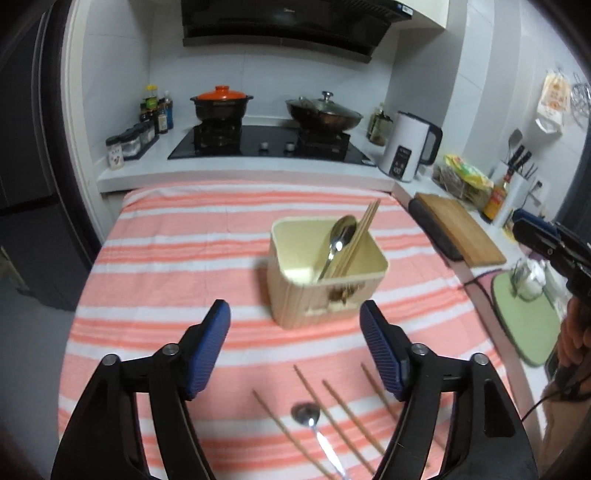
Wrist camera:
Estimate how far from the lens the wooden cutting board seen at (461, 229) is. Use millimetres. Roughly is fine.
535 millimeters.
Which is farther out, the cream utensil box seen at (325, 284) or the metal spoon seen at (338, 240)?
The metal spoon.
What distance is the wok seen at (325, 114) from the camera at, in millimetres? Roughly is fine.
718 millimeters.
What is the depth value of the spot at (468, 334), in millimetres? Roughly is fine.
361 millimeters.
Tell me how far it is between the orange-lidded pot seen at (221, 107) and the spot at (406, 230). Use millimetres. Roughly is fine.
752 millimeters.
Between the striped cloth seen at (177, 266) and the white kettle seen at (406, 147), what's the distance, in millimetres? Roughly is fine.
774 millimeters.
